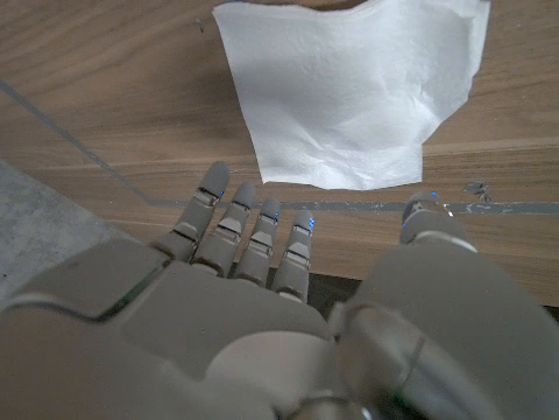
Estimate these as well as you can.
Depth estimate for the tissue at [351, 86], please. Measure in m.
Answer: 0.168 m
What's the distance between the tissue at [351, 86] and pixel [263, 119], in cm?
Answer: 6.9 cm
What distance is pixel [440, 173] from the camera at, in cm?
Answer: 21.6 cm
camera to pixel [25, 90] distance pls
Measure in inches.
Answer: 9.3 in
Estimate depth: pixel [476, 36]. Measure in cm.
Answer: 13.3 cm
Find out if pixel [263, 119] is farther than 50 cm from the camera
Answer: no
